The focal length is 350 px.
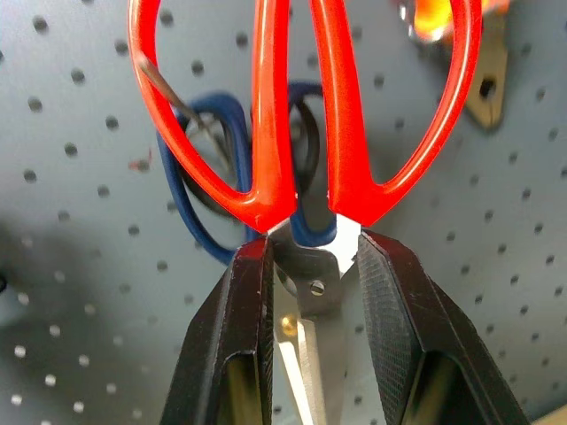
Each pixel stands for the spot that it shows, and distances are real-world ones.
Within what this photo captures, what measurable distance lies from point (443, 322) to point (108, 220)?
177mm

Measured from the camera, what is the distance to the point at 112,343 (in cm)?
21.1

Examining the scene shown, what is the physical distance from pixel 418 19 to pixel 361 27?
0.033 metres

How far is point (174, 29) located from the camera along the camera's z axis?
0.548 ft

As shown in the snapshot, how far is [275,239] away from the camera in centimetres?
10.5

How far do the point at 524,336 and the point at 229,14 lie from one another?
277mm

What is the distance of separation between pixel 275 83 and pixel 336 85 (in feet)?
0.051

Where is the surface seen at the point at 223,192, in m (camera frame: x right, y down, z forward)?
(-0.017, -0.006, 0.103)

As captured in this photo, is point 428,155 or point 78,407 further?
point 78,407

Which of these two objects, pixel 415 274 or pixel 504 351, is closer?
pixel 415 274

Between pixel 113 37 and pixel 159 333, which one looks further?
pixel 159 333

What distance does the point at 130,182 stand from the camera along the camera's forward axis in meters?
0.185

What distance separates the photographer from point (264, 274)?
8.1 cm

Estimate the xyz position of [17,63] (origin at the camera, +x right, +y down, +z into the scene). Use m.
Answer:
(-0.125, -0.072, 0.166)

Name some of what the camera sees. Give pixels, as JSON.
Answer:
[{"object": "thin metal hook", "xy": [168, 88]}]

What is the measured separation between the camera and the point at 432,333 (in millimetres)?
63

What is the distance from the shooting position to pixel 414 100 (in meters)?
0.186

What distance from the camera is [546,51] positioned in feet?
0.607
